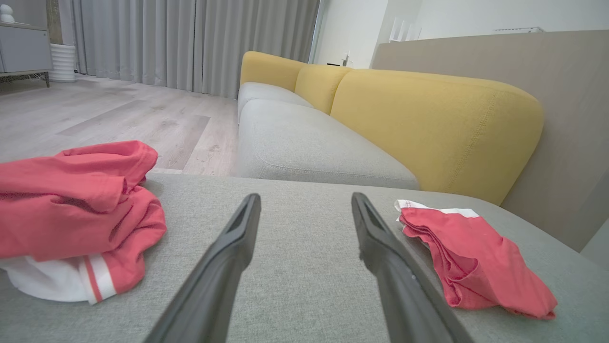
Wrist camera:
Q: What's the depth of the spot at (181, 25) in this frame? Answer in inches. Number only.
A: 111.4
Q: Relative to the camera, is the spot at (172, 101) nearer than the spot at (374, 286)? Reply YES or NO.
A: NO
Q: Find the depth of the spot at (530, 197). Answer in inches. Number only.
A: 29.7
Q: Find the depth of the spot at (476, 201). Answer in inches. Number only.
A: 23.7
